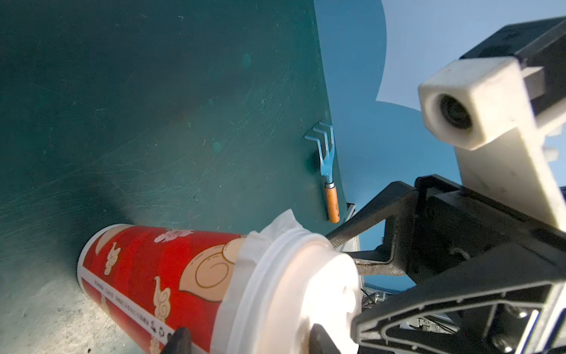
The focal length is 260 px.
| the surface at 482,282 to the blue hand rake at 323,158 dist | 386 mm |
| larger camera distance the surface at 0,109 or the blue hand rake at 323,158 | The blue hand rake at 323,158 |
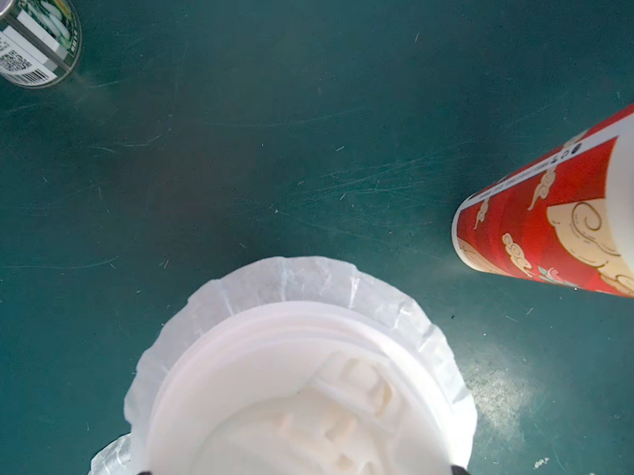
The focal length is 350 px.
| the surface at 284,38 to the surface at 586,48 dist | 230 mm |
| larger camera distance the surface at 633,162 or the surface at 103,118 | The surface at 103,118 |
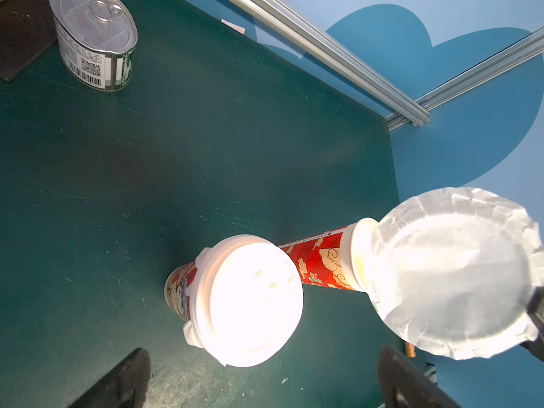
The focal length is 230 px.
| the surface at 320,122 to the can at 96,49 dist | 421 mm |
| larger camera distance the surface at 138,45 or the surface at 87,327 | The surface at 138,45 |
